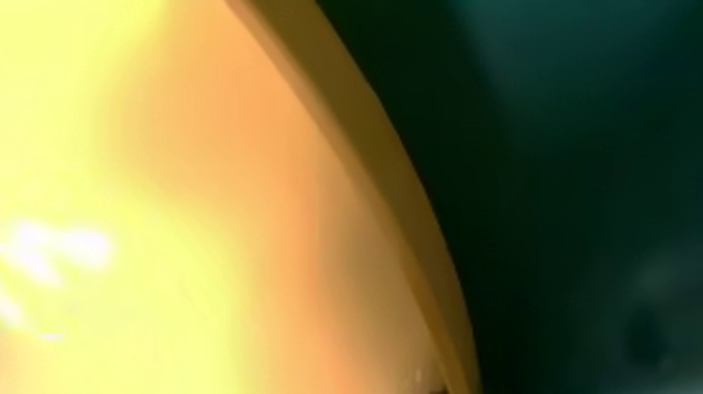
**Which is closer: the spot at pixel 701,150, the spot at pixel 54,8?**
the spot at pixel 701,150

**is the spot at pixel 102,82 further away than 13 centimetres from cam
Answer yes or no.**
no

**is the camera less than 20 centimetres away from the spot at pixel 8,137
Answer yes or no.**
yes

